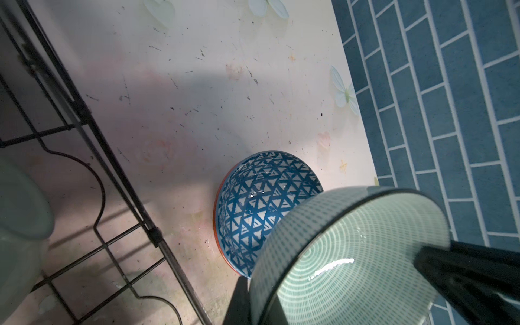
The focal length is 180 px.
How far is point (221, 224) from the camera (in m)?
0.16
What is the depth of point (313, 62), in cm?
35.5
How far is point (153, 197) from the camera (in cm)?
18.8
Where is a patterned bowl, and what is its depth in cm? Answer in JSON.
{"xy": [271, 181], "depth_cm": 21.9}
